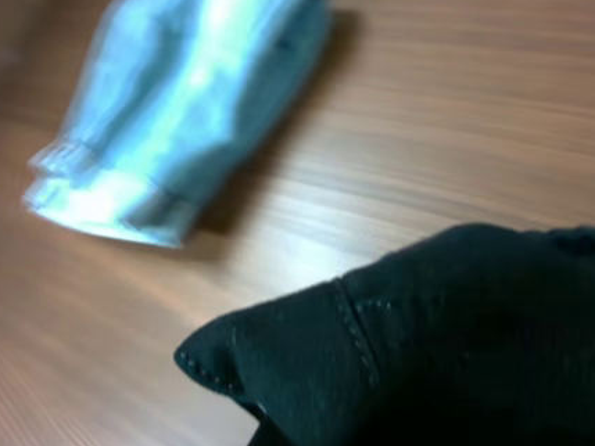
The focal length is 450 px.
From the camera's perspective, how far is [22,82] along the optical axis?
0.611 m

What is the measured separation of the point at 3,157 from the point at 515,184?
57.9cm

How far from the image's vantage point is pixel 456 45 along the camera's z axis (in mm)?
339

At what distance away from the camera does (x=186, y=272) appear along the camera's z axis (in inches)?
15.24

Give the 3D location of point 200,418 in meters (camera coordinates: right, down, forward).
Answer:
(-0.071, 0.145, 0.337)

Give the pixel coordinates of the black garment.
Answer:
[518, 348]

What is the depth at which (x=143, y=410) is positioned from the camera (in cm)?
36.2

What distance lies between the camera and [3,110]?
0.610 m

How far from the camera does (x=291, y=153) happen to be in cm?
37.8

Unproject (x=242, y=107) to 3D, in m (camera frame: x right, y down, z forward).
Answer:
(-0.042, -0.090, 0.352)

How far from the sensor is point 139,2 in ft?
1.569

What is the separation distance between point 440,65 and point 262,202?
178 millimetres

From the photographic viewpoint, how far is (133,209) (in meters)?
0.328

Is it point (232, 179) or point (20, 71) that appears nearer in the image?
point (232, 179)

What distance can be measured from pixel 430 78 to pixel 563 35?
96mm

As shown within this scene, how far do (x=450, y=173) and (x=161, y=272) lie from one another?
254mm

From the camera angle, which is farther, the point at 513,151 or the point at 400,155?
the point at 400,155

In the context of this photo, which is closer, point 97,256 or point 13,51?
point 97,256
